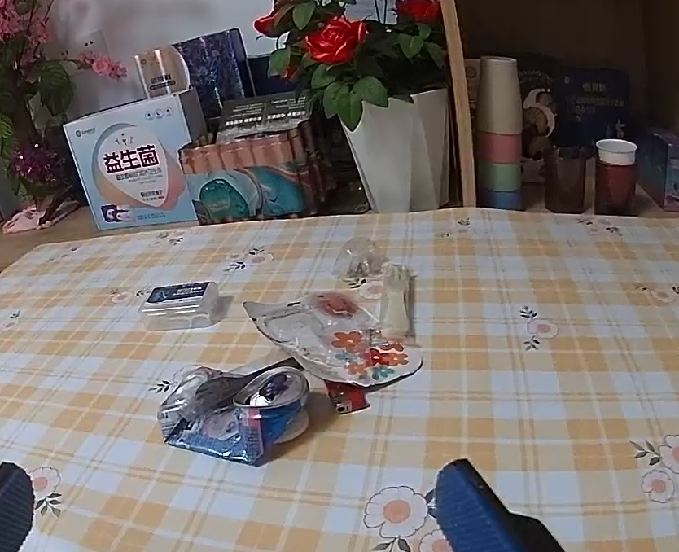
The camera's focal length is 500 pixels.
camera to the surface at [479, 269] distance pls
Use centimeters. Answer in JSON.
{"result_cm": 54.2}
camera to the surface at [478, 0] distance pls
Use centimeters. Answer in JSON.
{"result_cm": 83.4}
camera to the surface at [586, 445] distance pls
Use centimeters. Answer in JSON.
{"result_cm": 30.5}
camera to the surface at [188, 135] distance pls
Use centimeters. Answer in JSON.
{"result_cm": 80.9}
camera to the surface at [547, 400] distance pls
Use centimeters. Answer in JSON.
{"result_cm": 35.0}
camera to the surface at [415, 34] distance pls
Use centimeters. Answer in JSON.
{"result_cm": 62.2}
